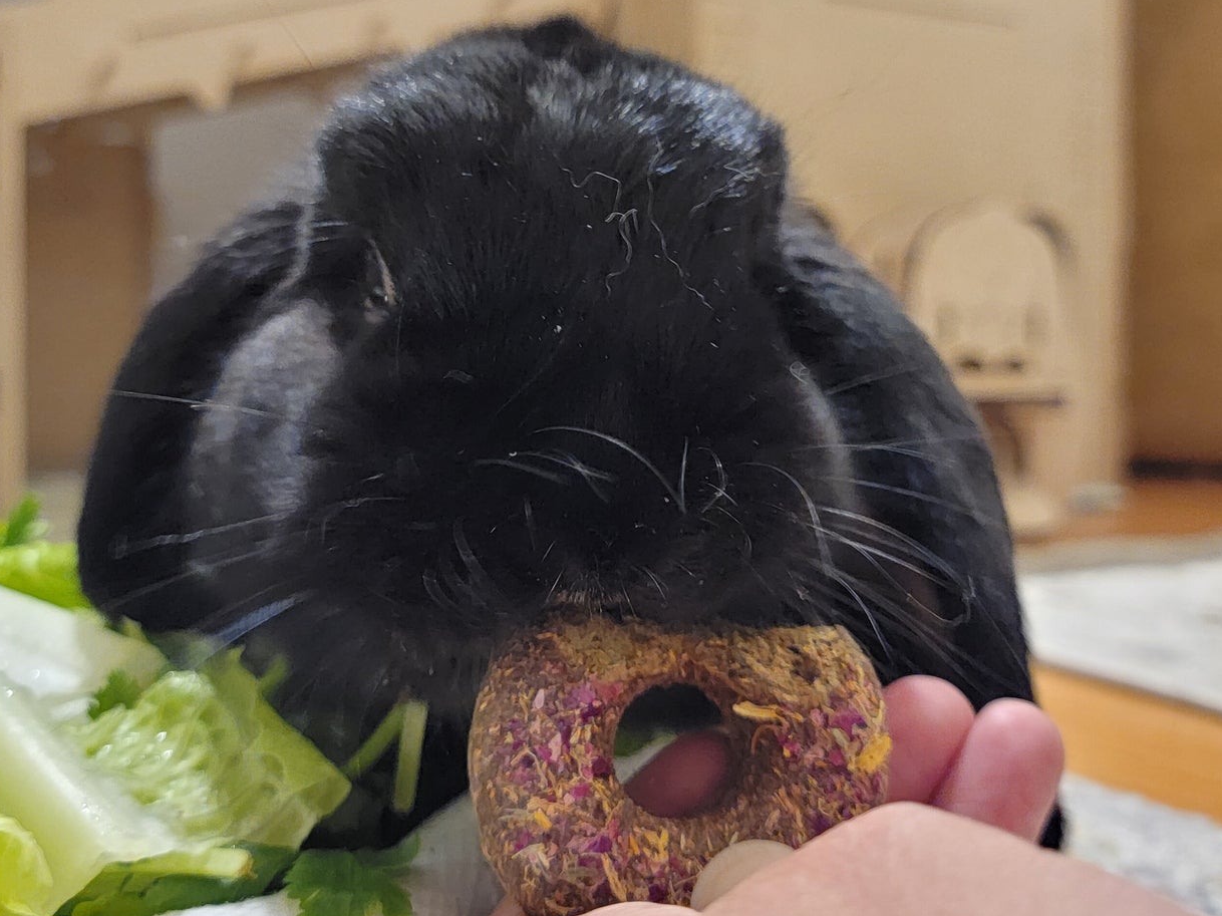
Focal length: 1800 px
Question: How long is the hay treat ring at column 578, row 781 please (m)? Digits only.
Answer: 0.068

